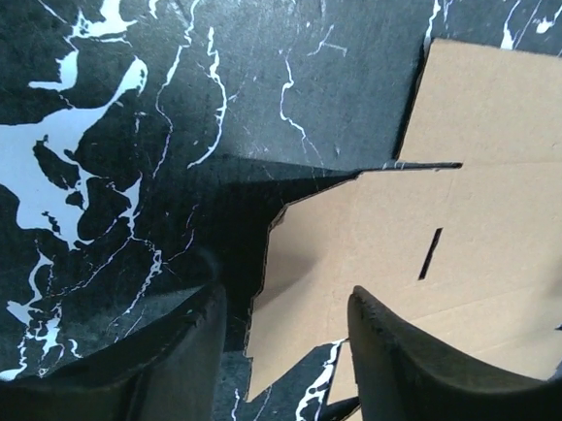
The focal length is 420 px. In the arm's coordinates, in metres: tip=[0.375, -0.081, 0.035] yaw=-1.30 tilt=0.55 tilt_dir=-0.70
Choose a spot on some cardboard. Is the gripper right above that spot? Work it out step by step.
Cardboard: at (475, 243)
Spot straight below the gripper: (267, 263)
Error right in the picture ≈ 0.119 m
Error up in the picture ≈ -0.027 m, after correcting for the viewing angle (in raw pixels, the point is above the landing spot)
Picture right, in the arm's axes = (cos(yaw), sin(yaw)) = (cos(-1.30), sin(-1.30)) = (0.267, -0.964)
Picture up, in the arm's axes = (-sin(yaw), cos(yaw)) = (0.964, 0.267)
Move = error right × picture right + error up × picture up = 0.119 × (0.267, -0.964) + (-0.027) × (0.964, 0.267) = (0.006, -0.122) m
Target = tip + move = (0.375, -0.081) + (0.006, -0.122) = (0.381, -0.203) m
Distance to move = √(0.006² + (-0.122)²) = 0.122 m
Lined up (within 0.02 m)? 0.122 ≥ 0.02, so no
